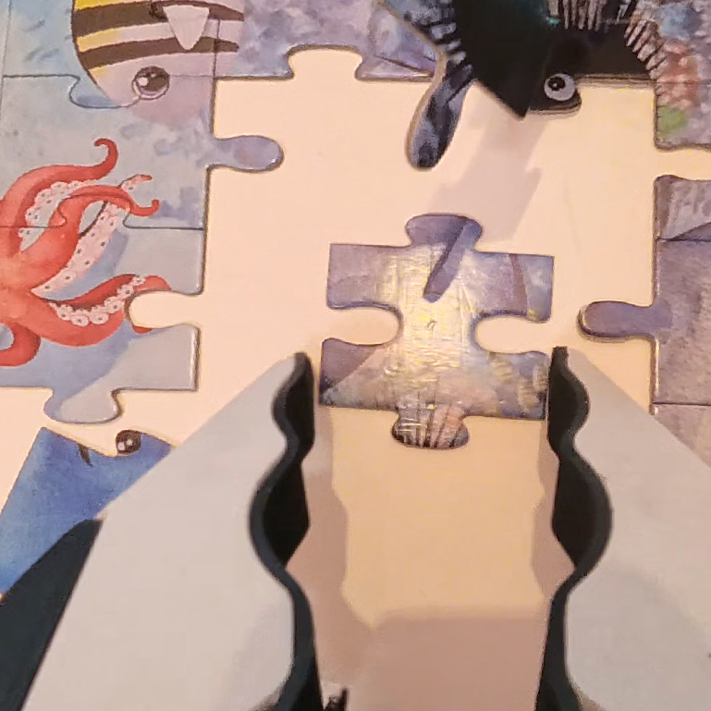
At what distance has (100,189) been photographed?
17.3 cm

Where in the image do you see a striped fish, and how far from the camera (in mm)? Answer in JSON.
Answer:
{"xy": [152, 1], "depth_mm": 182}

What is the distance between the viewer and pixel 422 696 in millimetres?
140

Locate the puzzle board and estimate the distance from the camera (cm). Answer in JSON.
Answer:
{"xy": [382, 165], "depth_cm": 16.6}

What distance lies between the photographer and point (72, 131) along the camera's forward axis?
0.177 meters

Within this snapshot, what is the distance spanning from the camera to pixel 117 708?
0.069 m

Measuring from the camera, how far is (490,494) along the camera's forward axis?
5.80 inches

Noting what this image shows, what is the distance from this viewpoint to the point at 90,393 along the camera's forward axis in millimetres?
163

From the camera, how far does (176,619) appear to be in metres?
0.078

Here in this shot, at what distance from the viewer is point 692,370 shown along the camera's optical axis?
0.147m

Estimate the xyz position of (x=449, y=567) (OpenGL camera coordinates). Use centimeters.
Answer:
(2.0, -4.4, -14.5)

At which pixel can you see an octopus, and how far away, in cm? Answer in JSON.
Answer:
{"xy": [27, 261], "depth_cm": 17.2}
